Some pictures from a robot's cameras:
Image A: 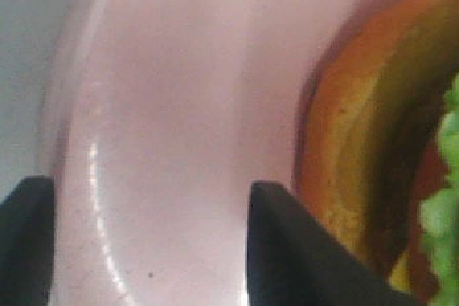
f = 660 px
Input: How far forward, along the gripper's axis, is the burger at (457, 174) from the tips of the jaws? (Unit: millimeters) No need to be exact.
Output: 30
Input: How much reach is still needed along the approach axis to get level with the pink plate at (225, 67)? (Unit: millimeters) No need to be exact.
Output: 52
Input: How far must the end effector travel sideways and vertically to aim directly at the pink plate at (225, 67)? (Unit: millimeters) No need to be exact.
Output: 18 to the right; 10 up
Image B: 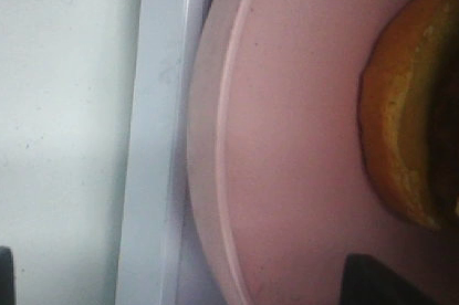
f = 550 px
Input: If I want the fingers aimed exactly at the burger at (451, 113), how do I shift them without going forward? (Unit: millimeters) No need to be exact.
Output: 91 to the right; 16 up
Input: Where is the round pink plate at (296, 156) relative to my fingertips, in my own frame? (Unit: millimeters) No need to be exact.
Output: 40 to the right; 1 up; 76 forward
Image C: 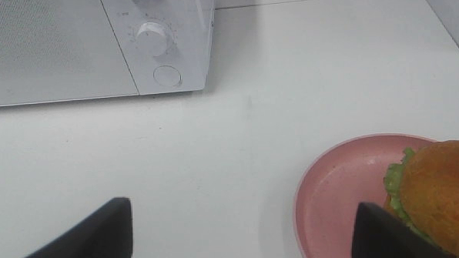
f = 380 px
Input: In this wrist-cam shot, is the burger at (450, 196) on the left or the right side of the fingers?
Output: right
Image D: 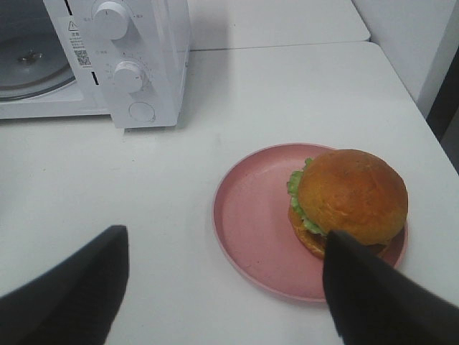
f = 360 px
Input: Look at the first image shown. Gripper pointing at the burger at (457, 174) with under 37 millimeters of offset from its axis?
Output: no
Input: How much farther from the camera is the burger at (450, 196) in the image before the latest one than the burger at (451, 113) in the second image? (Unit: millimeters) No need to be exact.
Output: 72
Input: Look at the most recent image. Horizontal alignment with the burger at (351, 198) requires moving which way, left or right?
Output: right
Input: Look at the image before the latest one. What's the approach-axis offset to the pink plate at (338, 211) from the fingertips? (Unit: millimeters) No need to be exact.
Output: 238
